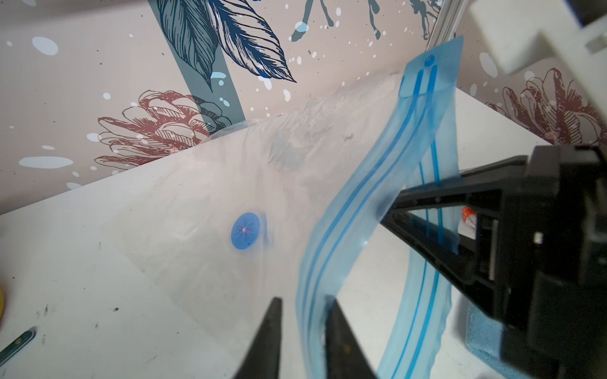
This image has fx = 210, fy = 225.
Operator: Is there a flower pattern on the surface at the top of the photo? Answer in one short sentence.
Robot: Yes, there are flowers printed on it.
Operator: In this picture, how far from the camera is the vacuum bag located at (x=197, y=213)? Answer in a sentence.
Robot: That's 0.365 m.
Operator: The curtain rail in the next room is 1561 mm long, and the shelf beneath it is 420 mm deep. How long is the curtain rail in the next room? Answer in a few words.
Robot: 1561 mm
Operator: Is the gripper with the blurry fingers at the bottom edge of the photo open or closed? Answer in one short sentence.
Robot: It looks partly open, with a gap between its fingers.
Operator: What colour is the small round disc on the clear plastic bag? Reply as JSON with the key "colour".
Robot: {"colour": "blue"}
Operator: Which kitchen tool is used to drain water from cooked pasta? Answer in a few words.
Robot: A colander
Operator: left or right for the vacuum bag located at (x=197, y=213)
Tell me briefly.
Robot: Left, as far as I can tell.
